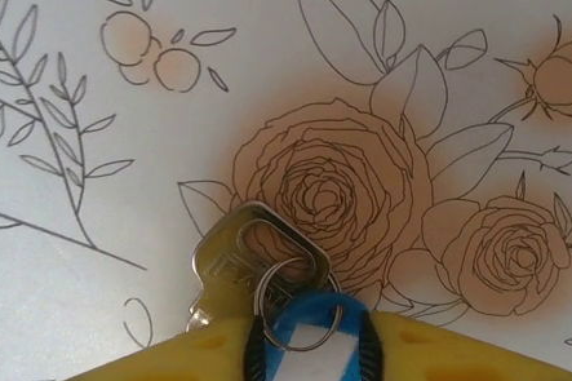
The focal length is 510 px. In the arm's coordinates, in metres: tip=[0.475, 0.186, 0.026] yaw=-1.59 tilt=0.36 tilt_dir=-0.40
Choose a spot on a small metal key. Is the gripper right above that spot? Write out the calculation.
Small metal key: at (229, 267)
Spot straight below the gripper: (306, 318)
Error right in the picture ≈ -0.015 m
Error up in the picture ≈ 0.012 m
Picture right, in the arm's axes = (cos(yaw), sin(yaw)) = (cos(-1.59), sin(-1.59)) = (-0.019, -1.000)
Picture up, in the arm's axes = (-sin(yaw), cos(yaw)) = (1.000, -0.019)
Move = error right * picture right + error up * picture up = -0.015 * (-0.019, -1.000) + 0.012 * (1.000, -0.019) = (0.012, 0.015) m
New position = tip + move = (0.475, 0.186) + (0.012, 0.015) = (0.487, 0.201) m
Length of the move = sqrt(0.012^2 + 0.015^2) = 0.019 m
Lined up (within 0.02 m)? 0.019 < 0.02, so yes
